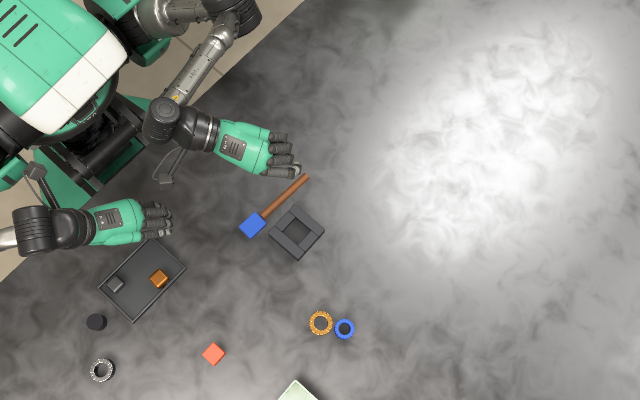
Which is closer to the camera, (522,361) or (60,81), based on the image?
(60,81)

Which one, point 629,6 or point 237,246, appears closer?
point 237,246

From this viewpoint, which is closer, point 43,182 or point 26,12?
point 43,182

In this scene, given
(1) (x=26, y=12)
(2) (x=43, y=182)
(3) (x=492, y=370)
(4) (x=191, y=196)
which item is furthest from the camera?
(4) (x=191, y=196)

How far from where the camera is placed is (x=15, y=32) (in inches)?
35.83

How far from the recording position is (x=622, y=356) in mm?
1043

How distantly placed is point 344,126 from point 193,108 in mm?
390

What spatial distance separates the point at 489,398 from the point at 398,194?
420mm

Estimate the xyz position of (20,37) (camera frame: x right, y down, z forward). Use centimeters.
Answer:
(-49.6, -26.9, 91.3)

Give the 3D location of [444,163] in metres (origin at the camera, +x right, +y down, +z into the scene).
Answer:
(0.260, -0.076, 1.150)

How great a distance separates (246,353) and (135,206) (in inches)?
13.18

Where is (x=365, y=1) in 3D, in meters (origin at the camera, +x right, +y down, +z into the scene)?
(0.105, -0.457, 1.267)

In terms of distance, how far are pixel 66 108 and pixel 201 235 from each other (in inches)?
13.12

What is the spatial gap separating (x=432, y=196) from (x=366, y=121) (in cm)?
21.2

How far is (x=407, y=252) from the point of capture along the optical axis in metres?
1.09

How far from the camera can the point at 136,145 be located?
1.79 m

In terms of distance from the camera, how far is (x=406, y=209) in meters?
1.11

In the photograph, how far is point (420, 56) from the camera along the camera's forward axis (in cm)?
122.8

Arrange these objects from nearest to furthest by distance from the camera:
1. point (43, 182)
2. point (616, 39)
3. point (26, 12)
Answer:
point (43, 182) < point (26, 12) < point (616, 39)

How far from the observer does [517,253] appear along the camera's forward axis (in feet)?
3.60

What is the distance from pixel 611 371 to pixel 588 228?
27.8 centimetres

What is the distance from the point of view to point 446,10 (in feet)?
4.16

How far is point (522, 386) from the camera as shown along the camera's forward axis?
3.340ft
